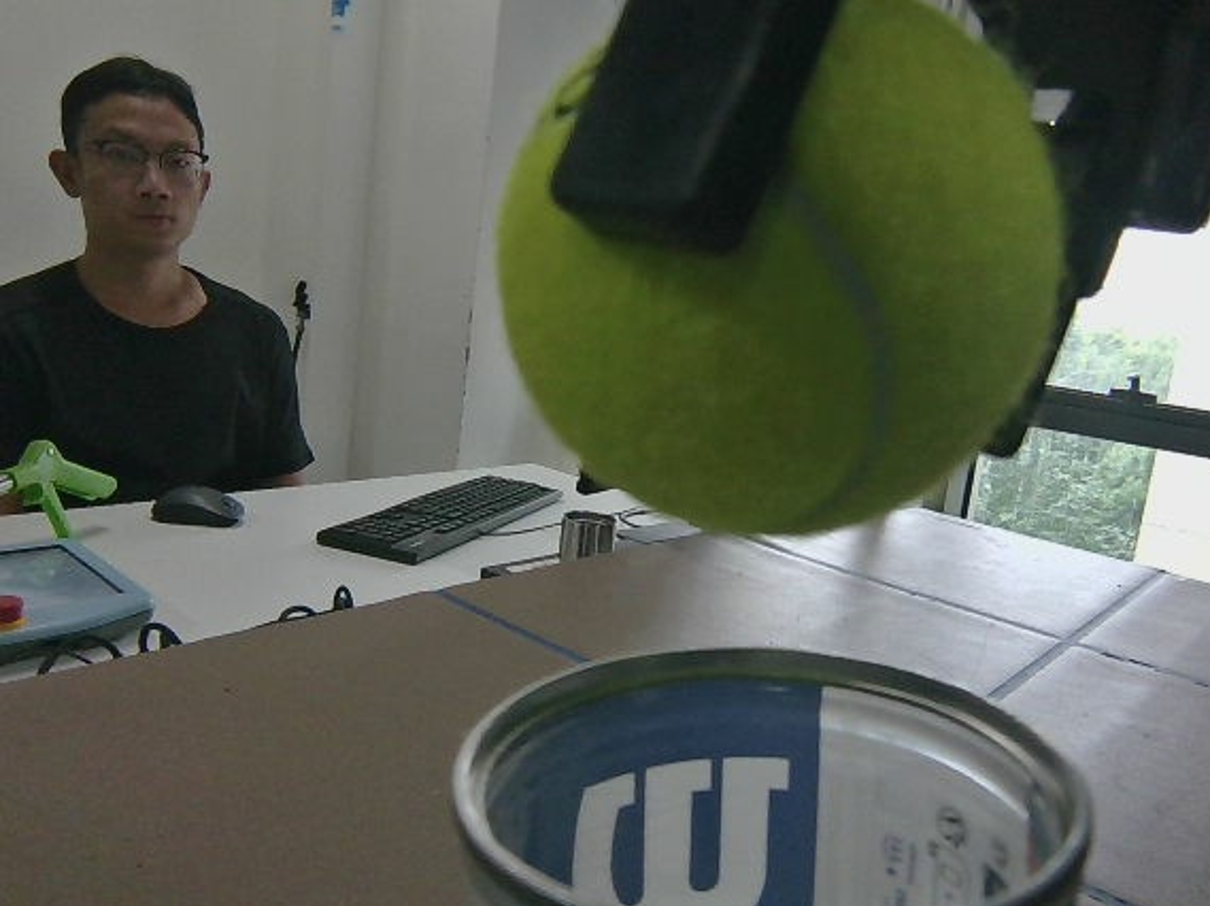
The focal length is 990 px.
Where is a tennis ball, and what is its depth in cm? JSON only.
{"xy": [792, 383], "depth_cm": 12.0}
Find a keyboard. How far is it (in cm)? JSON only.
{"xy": [417, 528], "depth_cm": 129.2}
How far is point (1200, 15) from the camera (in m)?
0.18
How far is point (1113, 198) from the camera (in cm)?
19.7
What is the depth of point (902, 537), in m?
1.22
